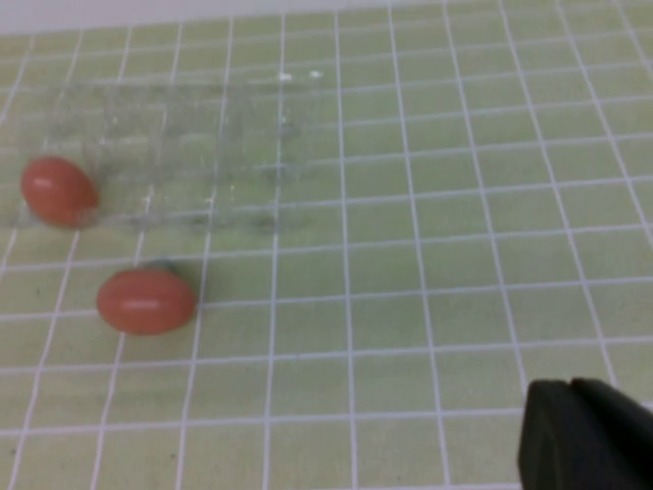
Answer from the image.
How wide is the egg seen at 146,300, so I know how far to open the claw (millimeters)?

~39mm

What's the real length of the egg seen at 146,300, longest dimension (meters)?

~0.06m

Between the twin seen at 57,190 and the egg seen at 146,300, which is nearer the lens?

The egg

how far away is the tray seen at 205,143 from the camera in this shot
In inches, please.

~19in

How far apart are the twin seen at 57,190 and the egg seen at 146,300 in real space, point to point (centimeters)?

~12cm

